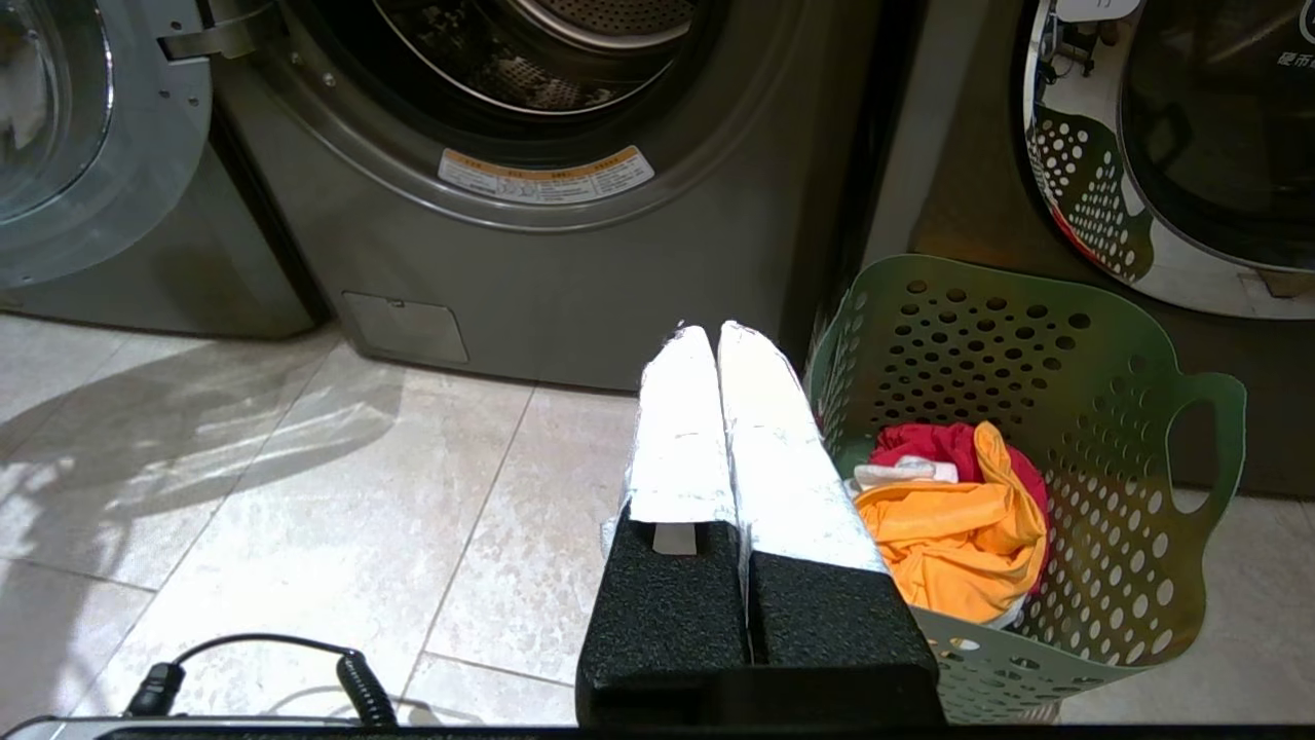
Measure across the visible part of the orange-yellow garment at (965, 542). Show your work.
Actual size ~ 13.8 cm
Opposite edges: (934, 481), (1002, 612)
Apparent size = sqrt((1002 - 934)**2 + (612 - 481)**2) = 148 px
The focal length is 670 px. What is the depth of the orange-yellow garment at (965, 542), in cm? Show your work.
Distance = focal length * actual size / apparent size = 670 * 13.8 / 148 = 62.5 cm
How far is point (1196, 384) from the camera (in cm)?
54.3
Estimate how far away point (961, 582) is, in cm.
64.0
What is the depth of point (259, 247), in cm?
93.5
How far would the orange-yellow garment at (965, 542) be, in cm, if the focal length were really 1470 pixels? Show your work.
Distance = focal length * actual size / apparent size = 1470 * 13.8 / 148 = 137.1 cm
